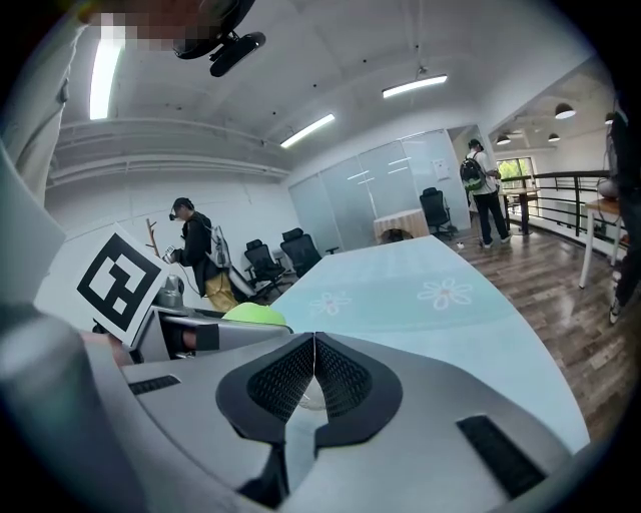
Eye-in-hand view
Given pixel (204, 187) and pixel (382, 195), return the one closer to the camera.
Going with pixel (204, 187).

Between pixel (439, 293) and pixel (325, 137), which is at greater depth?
The farther one is pixel (325, 137).

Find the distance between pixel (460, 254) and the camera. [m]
Approximately 1.85 m.

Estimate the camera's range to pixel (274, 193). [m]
Roughly 3.78 m from the viewpoint.

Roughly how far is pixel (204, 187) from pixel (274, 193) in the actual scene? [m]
Looks like 1.79 m.

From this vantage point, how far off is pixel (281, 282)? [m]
Roughly 3.22 m.

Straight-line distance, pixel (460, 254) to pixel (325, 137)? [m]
Somewhere around 3.89 m.

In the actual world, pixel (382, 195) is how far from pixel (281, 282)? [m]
3.03 m or so.

